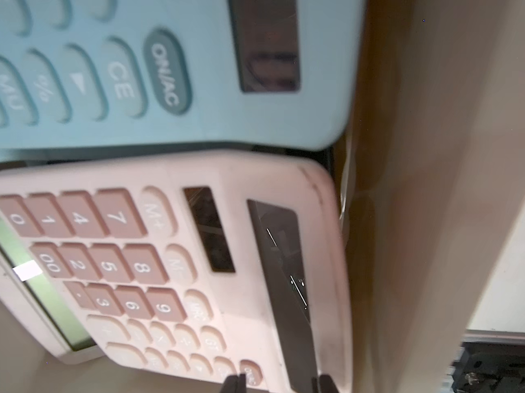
1. So in this frame, is the blue calculator at (75, 77) off to the left or the right of the gripper?
Left
2. Left or right: which lateral move takes the gripper toward the pink calculator at (167, 263)?
Left
3. To drag the blue calculator at (75, 77) across to the pink calculator at (167, 263), does it go up or down in the image?
Down
